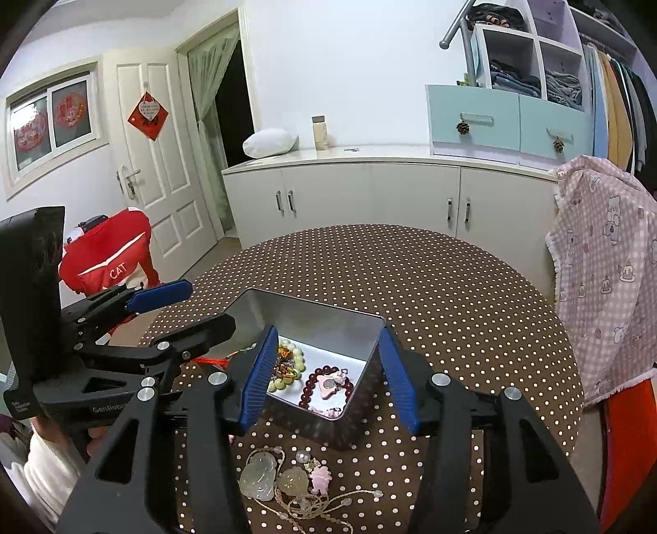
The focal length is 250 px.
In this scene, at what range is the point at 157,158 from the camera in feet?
4.82

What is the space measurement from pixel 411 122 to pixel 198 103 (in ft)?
5.97

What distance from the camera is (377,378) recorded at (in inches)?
7.72

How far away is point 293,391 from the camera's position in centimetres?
21.2

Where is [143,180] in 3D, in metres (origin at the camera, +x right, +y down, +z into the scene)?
(-1.313, -0.629, 1.391)

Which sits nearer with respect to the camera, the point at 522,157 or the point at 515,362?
the point at 515,362

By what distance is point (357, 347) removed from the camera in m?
0.22

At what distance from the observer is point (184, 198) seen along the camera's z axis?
184.1cm

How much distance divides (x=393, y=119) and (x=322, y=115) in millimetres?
414

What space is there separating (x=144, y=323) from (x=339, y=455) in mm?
892

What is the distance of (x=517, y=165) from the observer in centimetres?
69.9

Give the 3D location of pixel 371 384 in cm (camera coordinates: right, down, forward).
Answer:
(3.3, 8.9, 17.9)

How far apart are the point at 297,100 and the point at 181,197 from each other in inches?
48.47

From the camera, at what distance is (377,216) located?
3.251ft

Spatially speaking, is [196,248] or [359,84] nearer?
[359,84]

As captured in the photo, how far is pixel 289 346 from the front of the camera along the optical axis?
0.25 m

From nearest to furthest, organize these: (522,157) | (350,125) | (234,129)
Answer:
(522,157) → (350,125) → (234,129)

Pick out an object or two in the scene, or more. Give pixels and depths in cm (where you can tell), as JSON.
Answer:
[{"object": "dark red bead bracelet", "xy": [324, 384]}, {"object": "silver metal tin", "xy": [312, 312], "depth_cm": 22.3}, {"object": "round table", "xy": [451, 295], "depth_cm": 29.1}, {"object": "pink checked cover", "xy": [607, 263]}, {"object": "red-covered chair", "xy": [106, 258]}]
